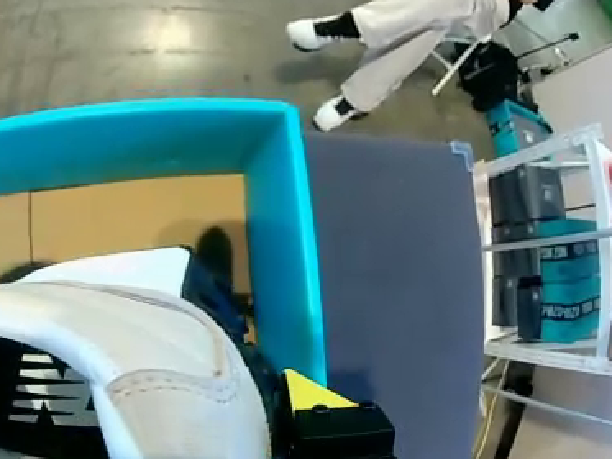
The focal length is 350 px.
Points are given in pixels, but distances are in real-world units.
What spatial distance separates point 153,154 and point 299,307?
0.155m

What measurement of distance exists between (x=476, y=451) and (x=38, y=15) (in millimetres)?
2996

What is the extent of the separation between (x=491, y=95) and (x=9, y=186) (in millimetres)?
1964

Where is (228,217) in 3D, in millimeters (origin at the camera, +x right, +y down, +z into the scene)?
(-71, -12, 315)

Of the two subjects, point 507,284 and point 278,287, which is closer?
point 278,287

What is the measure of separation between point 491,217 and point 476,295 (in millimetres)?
1096

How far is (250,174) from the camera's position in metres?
0.301

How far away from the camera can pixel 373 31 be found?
3.007 feet

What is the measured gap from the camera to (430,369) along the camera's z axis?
1.275ft

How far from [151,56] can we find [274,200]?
1171mm

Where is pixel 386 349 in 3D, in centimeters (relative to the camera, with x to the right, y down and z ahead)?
(9.4, 13.4, 36.8)

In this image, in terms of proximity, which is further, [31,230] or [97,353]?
[31,230]

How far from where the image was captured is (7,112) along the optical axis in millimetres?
844

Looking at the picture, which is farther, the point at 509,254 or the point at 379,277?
the point at 509,254

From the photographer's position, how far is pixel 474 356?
420 mm

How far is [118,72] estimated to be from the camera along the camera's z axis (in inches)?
40.10

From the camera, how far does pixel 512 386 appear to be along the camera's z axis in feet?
5.012

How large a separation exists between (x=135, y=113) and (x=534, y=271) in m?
1.401

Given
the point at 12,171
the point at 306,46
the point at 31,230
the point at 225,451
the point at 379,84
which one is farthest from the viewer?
the point at 379,84

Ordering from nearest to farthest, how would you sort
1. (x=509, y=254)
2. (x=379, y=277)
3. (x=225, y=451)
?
(x=225, y=451)
(x=379, y=277)
(x=509, y=254)

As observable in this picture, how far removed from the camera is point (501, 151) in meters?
1.604

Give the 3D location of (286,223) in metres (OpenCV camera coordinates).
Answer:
(-0.012, -0.004, 0.217)

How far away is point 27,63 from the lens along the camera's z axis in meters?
0.885
